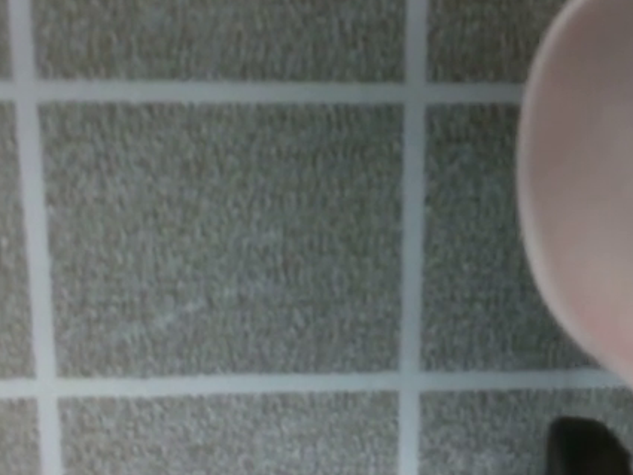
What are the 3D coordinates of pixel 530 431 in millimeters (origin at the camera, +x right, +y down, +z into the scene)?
(30, 27, 125)

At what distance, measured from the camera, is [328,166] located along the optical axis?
4.67 inches

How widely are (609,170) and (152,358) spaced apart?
2.54 inches

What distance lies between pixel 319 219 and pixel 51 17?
42 millimetres

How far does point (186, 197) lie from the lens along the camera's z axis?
0.119m

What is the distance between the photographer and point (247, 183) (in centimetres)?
11.9

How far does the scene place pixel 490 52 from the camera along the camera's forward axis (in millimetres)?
116

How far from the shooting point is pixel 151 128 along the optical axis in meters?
0.118

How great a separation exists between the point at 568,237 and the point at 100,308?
62mm

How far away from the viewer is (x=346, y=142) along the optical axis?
11.8 centimetres

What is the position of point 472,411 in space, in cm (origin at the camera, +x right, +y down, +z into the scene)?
(2.2, 2.4, 12.4)

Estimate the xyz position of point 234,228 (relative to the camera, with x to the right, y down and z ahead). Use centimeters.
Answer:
(-1.1, -0.1, 12.0)

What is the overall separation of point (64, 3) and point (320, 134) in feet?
0.116

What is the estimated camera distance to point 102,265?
12.1 centimetres

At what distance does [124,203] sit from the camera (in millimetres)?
119

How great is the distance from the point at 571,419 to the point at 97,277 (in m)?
0.064

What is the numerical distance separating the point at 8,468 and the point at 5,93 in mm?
50

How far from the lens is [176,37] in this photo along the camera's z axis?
11.6cm
